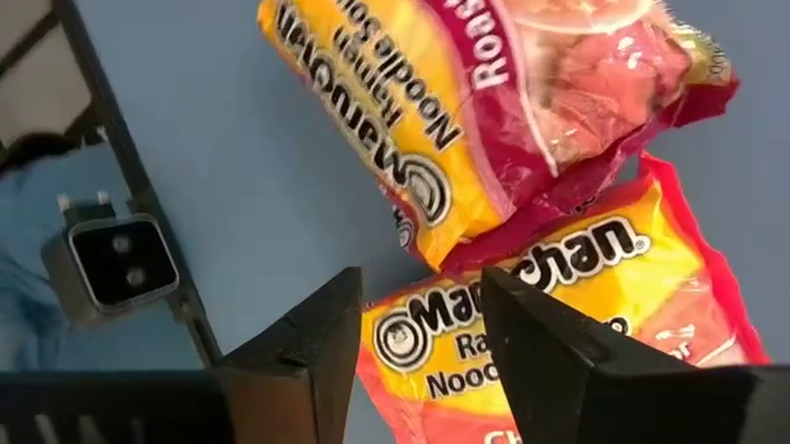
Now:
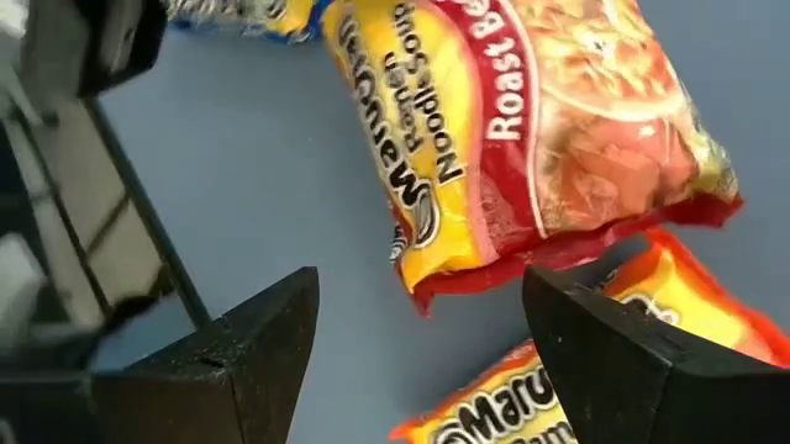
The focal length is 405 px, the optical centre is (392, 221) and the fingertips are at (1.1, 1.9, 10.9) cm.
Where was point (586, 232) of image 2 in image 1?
[596, 157]
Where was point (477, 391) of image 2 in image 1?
[433, 286]
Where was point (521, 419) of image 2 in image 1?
[472, 317]
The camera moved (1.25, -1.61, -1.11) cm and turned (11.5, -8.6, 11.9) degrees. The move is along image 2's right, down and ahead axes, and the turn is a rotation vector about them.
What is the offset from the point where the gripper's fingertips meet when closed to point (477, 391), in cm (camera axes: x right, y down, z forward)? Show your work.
Match in image 1: (433, 286)
Lens distortion: small
With the camera's turn undone = (433, 286) rotated by (-11.5, 8.6, -11.9) degrees = (522, 359)
Parallax in x = 522 − 477 = 45 px
Pixels from centre = 522 − 392 = 130 px
Depth = (focal length × move right − pixels from centre × move ahead) / parallax = (405 × 1.25 − 130 × (-1.11)) / 45 = (506.25 − (-144.3)) / 45 = 650.55 / 45 = 14.5 cm
Right of the camera = (x − centre x) × depth / focal length = (477 − 392) × 14.5 / 405 = 3.0 cm
Down from the camera = (y − centre y) × depth / focal length = (391 − 221) × 14.5 / 405 = 6.1 cm
From the fingertips = (right, down, depth) − fingertips = (3.0, 6.1, 14.5) − (1.1, 1.9, 10.9) = (1.9, 4.2, 3.6) cm
Between the fingers? no
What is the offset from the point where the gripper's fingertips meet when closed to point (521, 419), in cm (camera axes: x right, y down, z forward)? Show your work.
Match in image 1: (472, 317)
Lens distortion: small
With the camera's turn undone = (472, 317) rotated by (-11.5, 8.6, -11.9) degrees = (575, 387)
Parallax in x = 575 − 521 = 54 px
Pixels from centre = 575 − 392 = 183 px
Depth = (focal length × move right − pixels from centre × move ahead) / parallax = (405 × 1.25 − 183 × (-1.11)) / 54 = (506.25 − (-203.13)) / 54 = 709.38 / 54 = 13.1 cm
Right of the camera = (x − centre x) × depth / focal length = (521 − 392) × 13.1 / 405 = 4.2 cm
Down from the camera = (y − centre y) × depth / focal length = (419 − 221) × 13.1 / 405 = 6.4 cm
From the fingertips = (right, down, depth) − fingertips = (4.2, 6.4, 13.1) − (1.1, 1.9, 10.9) = (3.1, 4.5, 2.2) cm
Between the fingers? no
